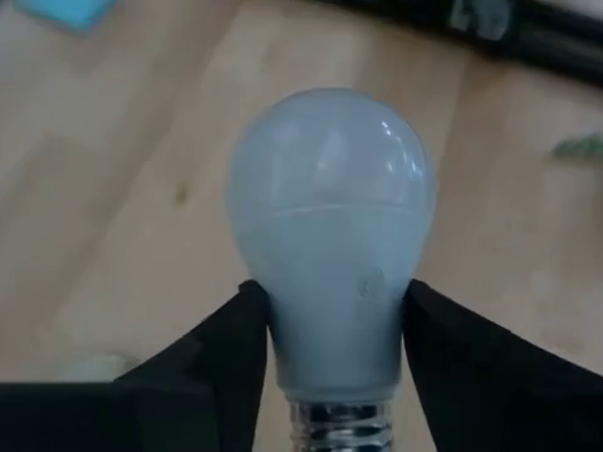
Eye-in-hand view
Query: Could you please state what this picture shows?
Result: The picture shows a black gripper holding a white light bulb in front of a wooden surface.
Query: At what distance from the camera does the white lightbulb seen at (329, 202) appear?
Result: From the viewpoint of this photo, the white lightbulb seen at (329, 202) is 9.1 cm away.
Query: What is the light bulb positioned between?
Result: The two black gripper fingers
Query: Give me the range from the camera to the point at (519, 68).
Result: The point at (519, 68) is at a depth of 38.1 cm.
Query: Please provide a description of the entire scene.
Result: A white light bulb with a metallic screw base is held upright between the two black fingers of a gripper. Behind it is a blurred, light-coloured wooden surface. A blue object, a long black object and a small green item are partly visible near the edges of the view.
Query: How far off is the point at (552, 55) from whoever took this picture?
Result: The depth of the point at (552, 55) is 37.1 cm.
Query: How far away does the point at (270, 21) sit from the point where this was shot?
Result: The distance between the camera and the point at (270, 21) comes out to 38.0 cm.
